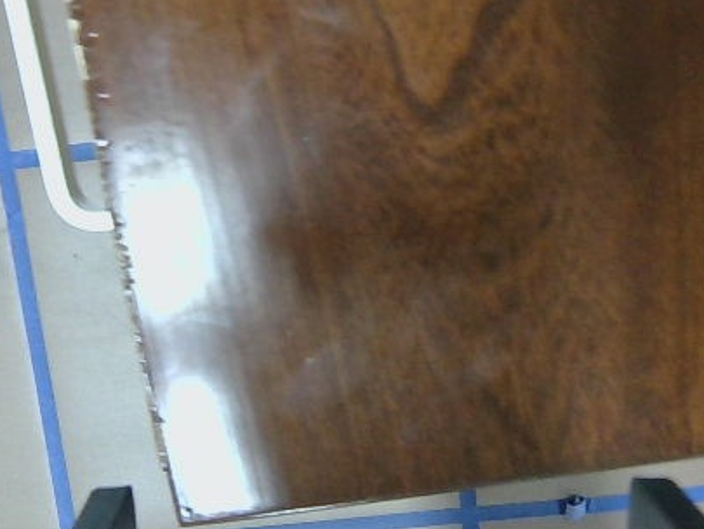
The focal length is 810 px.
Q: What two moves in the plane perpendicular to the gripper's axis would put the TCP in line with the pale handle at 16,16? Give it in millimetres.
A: left by 121, up by 112
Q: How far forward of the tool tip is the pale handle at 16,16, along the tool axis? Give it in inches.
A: 5.6
